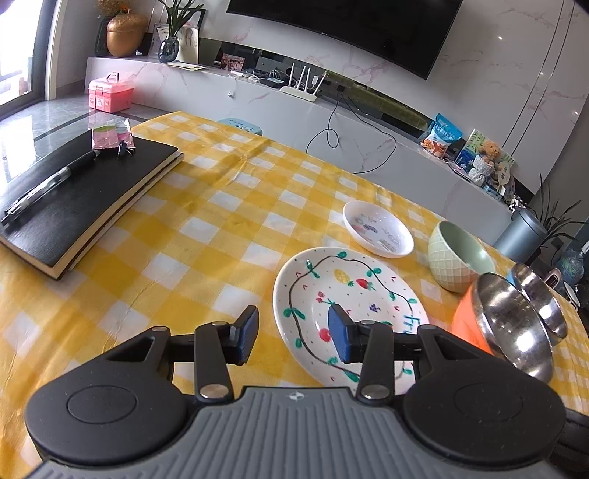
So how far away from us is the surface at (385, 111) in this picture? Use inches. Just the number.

60.4

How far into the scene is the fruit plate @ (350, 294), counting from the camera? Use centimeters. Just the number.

24.5

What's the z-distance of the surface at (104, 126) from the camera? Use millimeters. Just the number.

281

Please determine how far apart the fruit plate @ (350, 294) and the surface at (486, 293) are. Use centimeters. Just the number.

14.0

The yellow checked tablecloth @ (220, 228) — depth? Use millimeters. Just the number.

261

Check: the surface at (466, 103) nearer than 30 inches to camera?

nope

